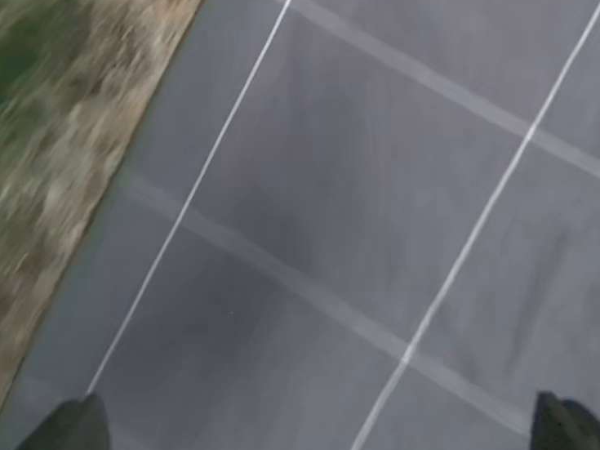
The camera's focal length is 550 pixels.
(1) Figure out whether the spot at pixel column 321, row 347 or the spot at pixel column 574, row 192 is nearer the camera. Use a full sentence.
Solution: Of the spot at pixel column 574, row 192 and the spot at pixel column 321, row 347, nearest the camera position is the spot at pixel column 574, row 192.
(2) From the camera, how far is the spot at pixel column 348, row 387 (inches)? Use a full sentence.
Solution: The picture puts the spot at pixel column 348, row 387 at a depth of 8.6 inches.
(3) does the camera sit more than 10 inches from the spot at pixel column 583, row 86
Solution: no
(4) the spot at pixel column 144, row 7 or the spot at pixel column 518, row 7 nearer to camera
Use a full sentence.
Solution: Weighing the spot at pixel column 144, row 7 against the spot at pixel column 518, row 7 for camera distance, the nearer is the spot at pixel column 518, row 7.
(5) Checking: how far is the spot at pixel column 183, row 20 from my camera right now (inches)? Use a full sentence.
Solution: The distance from the camera to the spot at pixel column 183, row 20 is 8.3 inches.
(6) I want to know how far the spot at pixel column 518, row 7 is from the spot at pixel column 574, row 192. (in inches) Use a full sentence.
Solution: In the real scene, the spot at pixel column 518, row 7 and the spot at pixel column 574, row 192 are separated by 2.5 inches, point to point.
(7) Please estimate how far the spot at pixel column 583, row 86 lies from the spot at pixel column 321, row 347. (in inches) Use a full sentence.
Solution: Measured in 3D, the distance from the spot at pixel column 583, row 86 to the spot at pixel column 321, row 347 is 5.1 inches.
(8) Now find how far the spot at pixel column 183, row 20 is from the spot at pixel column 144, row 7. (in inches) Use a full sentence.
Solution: Between the spot at pixel column 144, row 7 and the spot at pixel column 183, row 20, the distance is 0.7 inches.
